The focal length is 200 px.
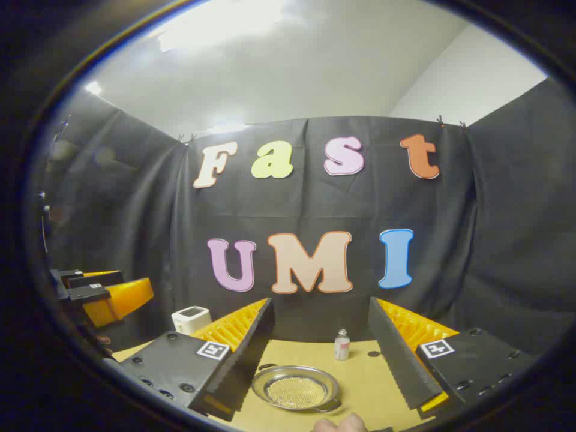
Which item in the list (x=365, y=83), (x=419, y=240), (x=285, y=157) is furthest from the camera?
(x=365, y=83)

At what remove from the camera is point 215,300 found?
0.857 meters

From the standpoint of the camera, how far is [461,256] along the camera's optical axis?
2.054 feet

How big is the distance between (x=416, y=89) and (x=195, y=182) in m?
2.083

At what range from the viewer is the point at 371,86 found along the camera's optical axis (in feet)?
4.632

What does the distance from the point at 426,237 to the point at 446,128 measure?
75.6 cm

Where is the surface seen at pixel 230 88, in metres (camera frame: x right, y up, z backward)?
(-0.627, 1.364, -1.404)

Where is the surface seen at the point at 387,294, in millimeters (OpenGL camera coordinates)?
(430, -405, -710)

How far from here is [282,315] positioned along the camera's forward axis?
0.803 m

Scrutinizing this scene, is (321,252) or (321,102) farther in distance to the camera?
(321,102)

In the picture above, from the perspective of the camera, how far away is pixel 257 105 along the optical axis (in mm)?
1693

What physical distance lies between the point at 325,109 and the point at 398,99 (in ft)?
2.804

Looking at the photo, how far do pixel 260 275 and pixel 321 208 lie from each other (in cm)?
43.8

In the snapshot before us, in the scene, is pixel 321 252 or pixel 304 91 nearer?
pixel 321 252

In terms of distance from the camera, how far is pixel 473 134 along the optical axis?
61.0 cm

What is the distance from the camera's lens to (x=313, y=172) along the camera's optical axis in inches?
33.32

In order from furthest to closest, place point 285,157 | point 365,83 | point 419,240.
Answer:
point 365,83, point 285,157, point 419,240

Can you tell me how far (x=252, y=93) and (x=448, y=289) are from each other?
2301 millimetres

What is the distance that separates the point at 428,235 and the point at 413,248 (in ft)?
0.351

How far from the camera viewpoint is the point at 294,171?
0.863 meters

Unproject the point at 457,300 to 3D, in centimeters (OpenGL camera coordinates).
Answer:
(83.3, -49.5, -59.8)

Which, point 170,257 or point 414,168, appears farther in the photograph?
point 170,257

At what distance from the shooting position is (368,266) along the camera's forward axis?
74.5cm
